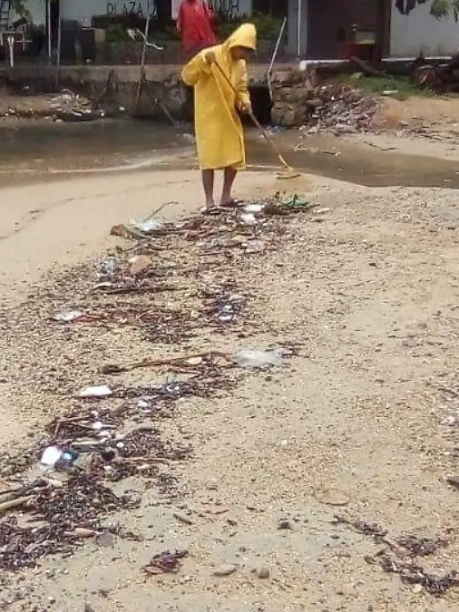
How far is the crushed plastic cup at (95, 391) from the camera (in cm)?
491.8
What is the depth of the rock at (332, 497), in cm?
379.3
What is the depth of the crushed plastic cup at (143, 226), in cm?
868.8
